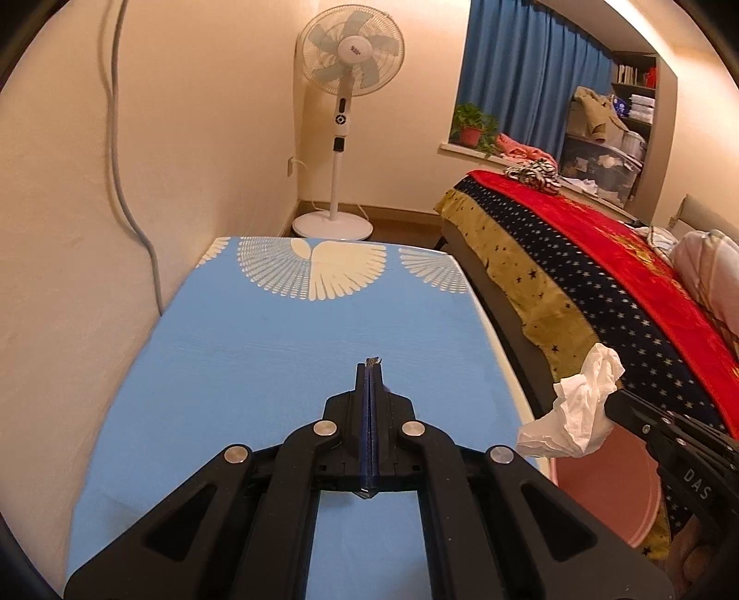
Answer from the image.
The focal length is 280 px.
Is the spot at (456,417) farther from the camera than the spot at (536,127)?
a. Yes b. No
b. No
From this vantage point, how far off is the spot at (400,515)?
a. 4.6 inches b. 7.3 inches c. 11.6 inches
b. 7.3 inches
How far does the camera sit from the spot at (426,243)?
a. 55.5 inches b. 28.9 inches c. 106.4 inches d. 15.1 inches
a. 55.5 inches
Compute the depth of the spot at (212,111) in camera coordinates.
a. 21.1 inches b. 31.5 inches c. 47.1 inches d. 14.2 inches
d. 14.2 inches
